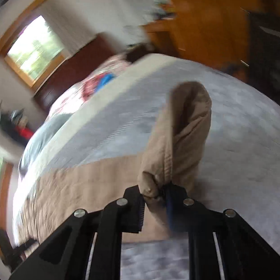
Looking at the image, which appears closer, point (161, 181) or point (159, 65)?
point (161, 181)

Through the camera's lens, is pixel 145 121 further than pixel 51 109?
No

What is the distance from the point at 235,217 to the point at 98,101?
1.664ft

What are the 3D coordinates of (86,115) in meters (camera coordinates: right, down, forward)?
(-0.195, -0.089, 0.469)

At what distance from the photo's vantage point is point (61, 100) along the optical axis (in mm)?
2025

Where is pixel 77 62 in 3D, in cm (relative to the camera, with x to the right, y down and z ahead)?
(-116.7, -137.4, 201.1)

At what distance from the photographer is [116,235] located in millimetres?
52

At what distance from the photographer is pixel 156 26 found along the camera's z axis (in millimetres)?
1590

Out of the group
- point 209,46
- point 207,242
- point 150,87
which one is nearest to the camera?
point 207,242

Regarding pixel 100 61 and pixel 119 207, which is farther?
pixel 100 61

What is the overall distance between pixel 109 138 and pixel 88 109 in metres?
0.242

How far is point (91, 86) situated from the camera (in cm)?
138.0

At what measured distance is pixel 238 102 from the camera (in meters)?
0.191

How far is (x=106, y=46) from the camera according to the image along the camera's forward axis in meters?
2.020

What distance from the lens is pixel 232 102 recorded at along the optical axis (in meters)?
0.199

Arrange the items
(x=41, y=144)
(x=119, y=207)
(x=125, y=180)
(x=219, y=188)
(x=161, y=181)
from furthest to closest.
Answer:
(x=41, y=144)
(x=125, y=180)
(x=219, y=188)
(x=161, y=181)
(x=119, y=207)

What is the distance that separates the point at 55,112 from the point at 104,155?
7.197 feet

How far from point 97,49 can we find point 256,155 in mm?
2658

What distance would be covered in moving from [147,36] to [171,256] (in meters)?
2.892

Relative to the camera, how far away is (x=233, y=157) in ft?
0.513

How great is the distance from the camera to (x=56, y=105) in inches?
80.06

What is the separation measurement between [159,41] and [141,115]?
234.3 centimetres

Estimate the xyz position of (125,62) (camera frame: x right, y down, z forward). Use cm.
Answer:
(-22.1, -103.3, 163.3)
